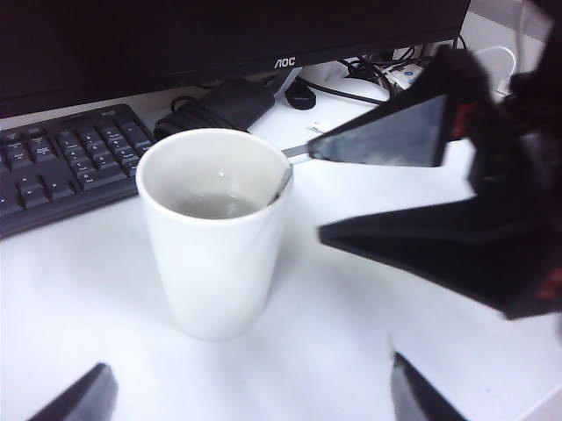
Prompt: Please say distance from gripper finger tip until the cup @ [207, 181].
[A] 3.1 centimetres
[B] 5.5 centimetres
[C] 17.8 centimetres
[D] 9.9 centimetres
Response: [C]

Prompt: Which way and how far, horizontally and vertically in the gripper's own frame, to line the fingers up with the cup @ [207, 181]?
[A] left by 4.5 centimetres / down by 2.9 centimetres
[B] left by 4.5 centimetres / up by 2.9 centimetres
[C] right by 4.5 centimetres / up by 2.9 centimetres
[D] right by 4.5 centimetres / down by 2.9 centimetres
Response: [A]

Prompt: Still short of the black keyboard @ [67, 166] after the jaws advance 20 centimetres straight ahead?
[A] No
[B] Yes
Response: [B]

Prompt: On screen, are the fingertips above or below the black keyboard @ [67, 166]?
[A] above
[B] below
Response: [B]

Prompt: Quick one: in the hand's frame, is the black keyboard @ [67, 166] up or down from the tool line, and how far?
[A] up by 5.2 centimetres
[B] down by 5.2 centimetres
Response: [B]

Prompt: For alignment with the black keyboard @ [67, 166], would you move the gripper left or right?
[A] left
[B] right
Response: [A]

